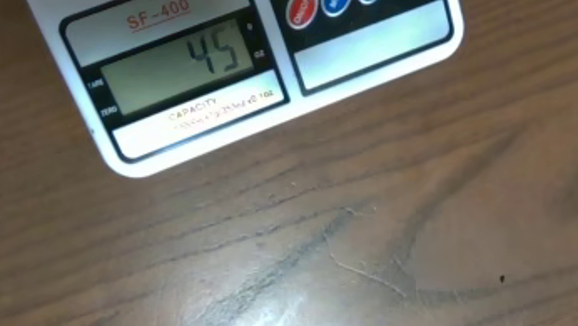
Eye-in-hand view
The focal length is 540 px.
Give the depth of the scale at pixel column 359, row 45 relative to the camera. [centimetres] around 21.2 centimeters
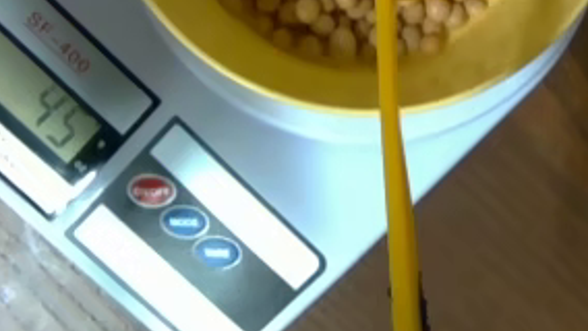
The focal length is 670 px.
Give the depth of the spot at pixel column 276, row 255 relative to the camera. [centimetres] around 22.1 centimeters
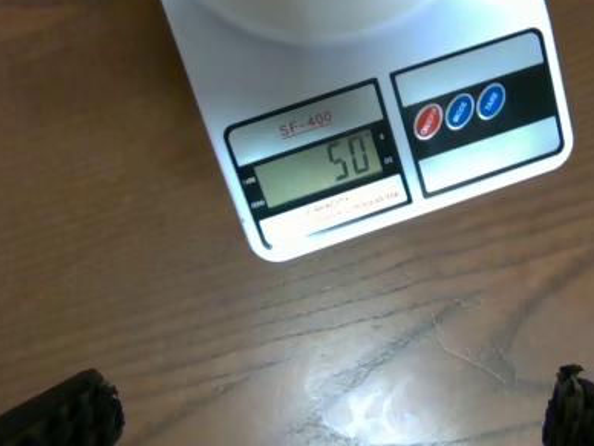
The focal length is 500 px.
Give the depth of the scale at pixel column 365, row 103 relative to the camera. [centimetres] around 20.6 centimeters
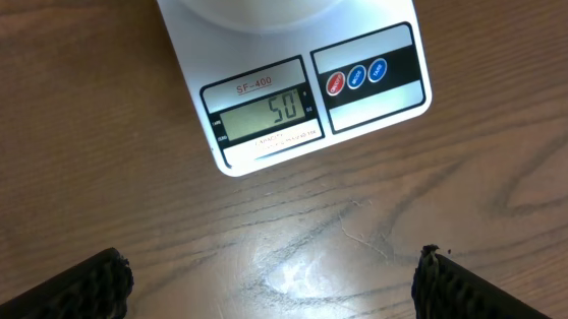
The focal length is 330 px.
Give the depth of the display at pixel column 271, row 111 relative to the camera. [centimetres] around 21.0 centimeters
